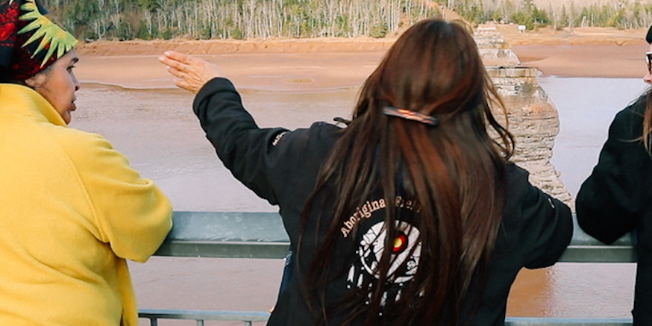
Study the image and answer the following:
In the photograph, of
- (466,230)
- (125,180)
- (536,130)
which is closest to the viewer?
(466,230)

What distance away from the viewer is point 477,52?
5.68ft

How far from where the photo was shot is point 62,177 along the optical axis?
186 centimetres

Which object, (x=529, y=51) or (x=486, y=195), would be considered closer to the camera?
(x=486, y=195)

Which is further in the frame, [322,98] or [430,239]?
[322,98]

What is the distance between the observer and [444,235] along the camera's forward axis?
1.63 metres

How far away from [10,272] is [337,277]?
2.32 feet

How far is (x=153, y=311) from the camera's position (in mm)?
2402

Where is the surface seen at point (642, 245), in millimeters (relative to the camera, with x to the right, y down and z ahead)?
(723, 189, 1901)

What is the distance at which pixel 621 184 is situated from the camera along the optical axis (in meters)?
1.86

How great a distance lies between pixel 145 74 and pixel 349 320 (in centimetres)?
4798

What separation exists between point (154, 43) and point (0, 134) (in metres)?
66.6

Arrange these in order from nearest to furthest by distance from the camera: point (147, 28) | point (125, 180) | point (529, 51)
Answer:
point (125, 180) < point (529, 51) < point (147, 28)

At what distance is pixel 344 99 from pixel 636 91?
1316 centimetres

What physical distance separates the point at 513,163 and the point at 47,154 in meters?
0.98

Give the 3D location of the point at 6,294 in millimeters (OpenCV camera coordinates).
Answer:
(-680, 278, 1906)

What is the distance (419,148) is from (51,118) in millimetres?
914

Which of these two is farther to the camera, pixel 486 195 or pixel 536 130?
pixel 536 130

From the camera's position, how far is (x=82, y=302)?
196 cm

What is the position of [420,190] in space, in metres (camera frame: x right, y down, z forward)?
(0.18, 0.05, 1.62)

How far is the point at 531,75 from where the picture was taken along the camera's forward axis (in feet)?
51.3

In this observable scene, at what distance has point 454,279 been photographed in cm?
168

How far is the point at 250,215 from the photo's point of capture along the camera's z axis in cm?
221
